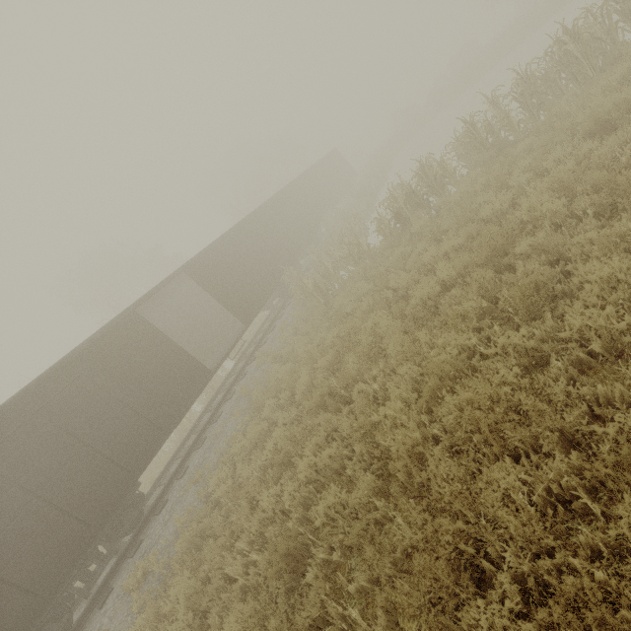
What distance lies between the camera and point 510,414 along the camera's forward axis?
3.54 metres

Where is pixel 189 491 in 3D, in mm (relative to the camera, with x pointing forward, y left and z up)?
(8844, 3524, -4933)

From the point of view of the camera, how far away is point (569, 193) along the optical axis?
233 inches

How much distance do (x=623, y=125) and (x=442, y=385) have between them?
6.36 metres

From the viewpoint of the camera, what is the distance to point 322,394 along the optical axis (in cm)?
770

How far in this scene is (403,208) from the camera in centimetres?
1100

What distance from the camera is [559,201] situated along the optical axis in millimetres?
5477

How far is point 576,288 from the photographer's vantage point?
4.30 meters

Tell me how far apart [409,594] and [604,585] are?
1.90 meters

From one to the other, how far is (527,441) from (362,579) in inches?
96.8

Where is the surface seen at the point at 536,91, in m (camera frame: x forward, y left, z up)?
(10.16, -7.13, 7.23)

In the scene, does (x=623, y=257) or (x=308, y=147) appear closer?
(x=623, y=257)

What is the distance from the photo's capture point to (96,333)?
946 cm

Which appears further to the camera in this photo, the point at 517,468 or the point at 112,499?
the point at 112,499

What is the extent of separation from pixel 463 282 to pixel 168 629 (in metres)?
8.39

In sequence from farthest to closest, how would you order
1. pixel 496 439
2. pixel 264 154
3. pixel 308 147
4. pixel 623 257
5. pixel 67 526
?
pixel 308 147 → pixel 264 154 → pixel 67 526 → pixel 623 257 → pixel 496 439

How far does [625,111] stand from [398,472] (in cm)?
848

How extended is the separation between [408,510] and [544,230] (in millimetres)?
5058

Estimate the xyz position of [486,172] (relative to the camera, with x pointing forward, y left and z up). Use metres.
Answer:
(9.14, -4.96, 4.16)

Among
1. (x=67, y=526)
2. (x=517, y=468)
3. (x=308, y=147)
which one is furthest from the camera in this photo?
(x=308, y=147)

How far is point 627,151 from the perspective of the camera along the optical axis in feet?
17.5

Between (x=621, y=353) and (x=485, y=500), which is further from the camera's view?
(x=621, y=353)

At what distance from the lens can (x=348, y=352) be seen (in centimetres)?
795
